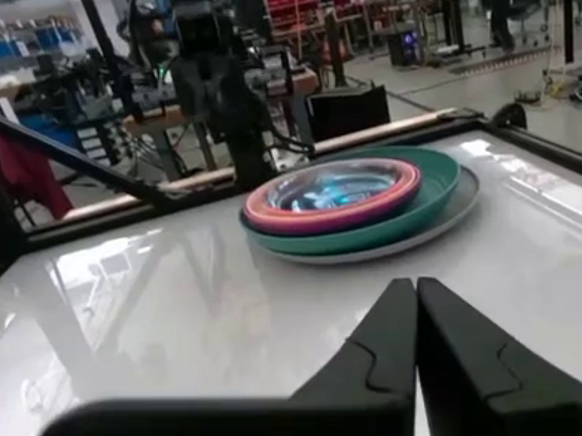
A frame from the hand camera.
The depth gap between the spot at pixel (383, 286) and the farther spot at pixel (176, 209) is 34.4 centimeters.
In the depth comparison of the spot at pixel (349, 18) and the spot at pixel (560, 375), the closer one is the spot at pixel (560, 375).
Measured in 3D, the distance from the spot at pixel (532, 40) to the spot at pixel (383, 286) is 565.0 centimeters.
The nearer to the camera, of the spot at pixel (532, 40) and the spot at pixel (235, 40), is the spot at pixel (235, 40).
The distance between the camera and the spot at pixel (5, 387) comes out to 44.5 centimeters.
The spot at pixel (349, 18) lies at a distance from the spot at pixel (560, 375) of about 524.8 centimeters.
